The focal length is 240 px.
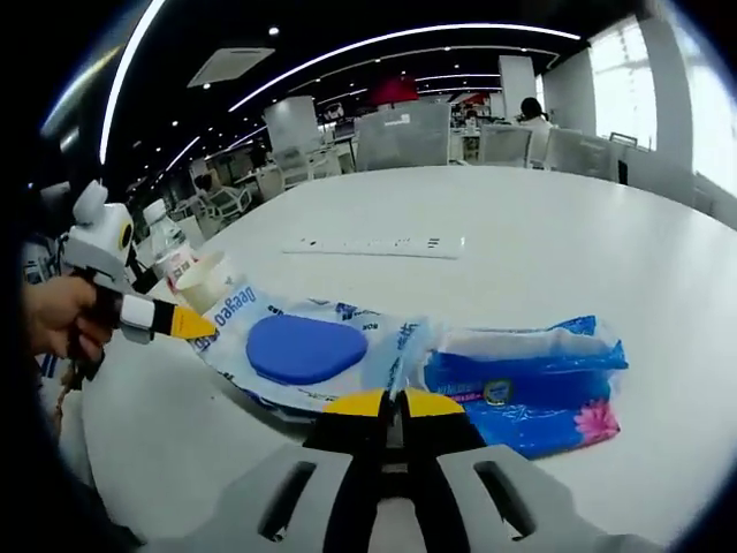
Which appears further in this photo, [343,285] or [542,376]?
[343,285]

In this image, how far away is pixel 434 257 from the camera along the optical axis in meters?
0.306

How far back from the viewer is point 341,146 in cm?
355.4

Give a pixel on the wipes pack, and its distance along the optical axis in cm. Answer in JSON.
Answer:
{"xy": [306, 349], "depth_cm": 17.6}

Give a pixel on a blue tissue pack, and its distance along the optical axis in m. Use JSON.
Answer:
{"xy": [524, 380], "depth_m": 0.120}

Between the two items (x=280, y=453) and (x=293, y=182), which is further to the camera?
(x=293, y=182)

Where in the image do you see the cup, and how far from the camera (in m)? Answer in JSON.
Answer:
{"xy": [207, 280], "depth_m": 0.194}

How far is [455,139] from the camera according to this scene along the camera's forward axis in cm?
272.4

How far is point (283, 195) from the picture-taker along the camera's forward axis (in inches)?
34.09

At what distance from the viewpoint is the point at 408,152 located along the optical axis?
3.067 feet

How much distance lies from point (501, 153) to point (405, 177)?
1.368 m

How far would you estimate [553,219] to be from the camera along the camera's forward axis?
1.152 ft

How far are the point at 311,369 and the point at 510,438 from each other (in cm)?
14.0

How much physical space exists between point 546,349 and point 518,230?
26.6 cm

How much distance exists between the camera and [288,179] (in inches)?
118.88

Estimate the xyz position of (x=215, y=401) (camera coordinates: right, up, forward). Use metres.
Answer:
(-0.168, -0.115, 0.168)

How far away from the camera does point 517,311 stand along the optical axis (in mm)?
207

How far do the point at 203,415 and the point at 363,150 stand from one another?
3.802 ft

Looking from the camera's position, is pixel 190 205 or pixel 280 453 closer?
pixel 280 453

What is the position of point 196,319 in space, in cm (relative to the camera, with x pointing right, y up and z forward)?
(-17.7, -3.5, 16.8)
